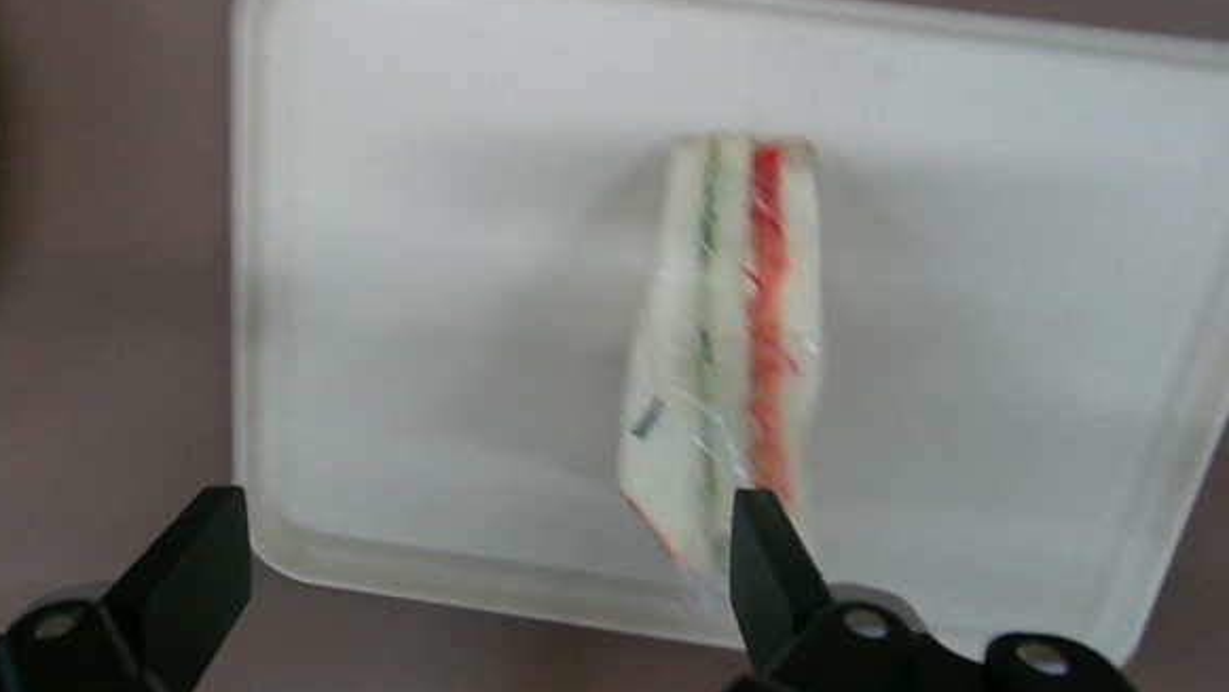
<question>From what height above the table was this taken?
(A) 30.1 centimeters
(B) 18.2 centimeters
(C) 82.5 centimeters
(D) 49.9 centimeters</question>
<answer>A</answer>
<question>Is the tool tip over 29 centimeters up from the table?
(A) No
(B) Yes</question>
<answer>A</answer>
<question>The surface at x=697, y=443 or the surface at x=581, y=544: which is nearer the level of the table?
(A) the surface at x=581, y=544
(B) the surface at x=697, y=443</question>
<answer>A</answer>
